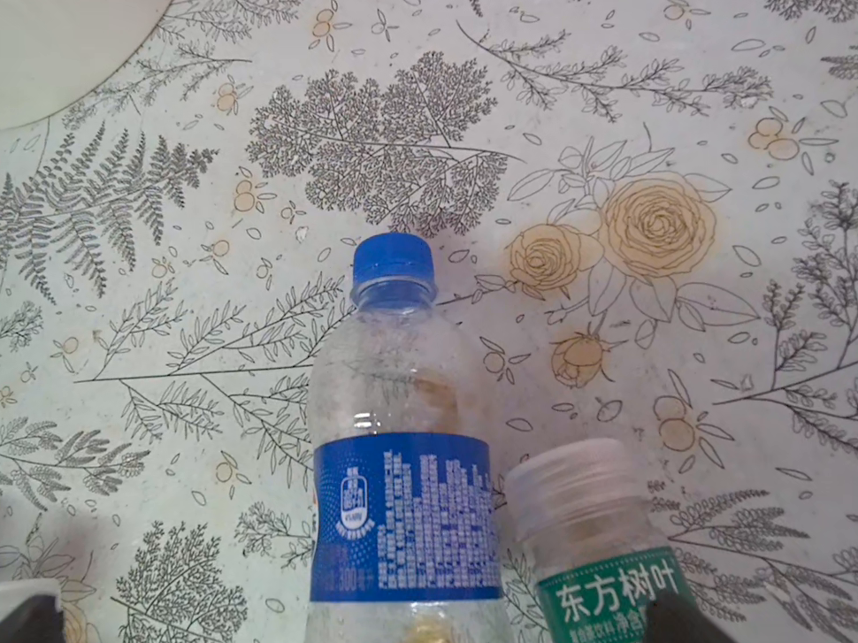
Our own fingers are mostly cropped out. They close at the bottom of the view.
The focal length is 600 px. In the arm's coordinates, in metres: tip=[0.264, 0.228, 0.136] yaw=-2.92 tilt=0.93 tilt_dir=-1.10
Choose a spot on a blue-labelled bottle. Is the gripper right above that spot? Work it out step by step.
Blue-labelled bottle: pixel (400, 509)
Going straight down, the gripper lands at: (433, 609)
Error right in the image ~ -0.007 m
Error up in the image ~ 0.023 m
Image right, in the arm's axes = (cos(yaw), sin(yaw)) = (cos(-2.92), sin(-2.92)) = (-0.976, -0.220)
Image up, in the arm's axes = (-sin(yaw), cos(yaw)) = (0.220, -0.976)
Move = error right * image right + error up * image up = -0.007 * (-0.976, -0.220) + 0.023 * (0.220, -0.976) = (0.012, -0.021) m
Goal = tip + move = (0.264, 0.228) + (0.012, -0.021) = (0.276, 0.207) m
Distance to move = sqrt(0.012**2 + (-0.021)**2) = 0.024 m
Lined up (within 0.02 m)? 0.024 >= 0.02, so no
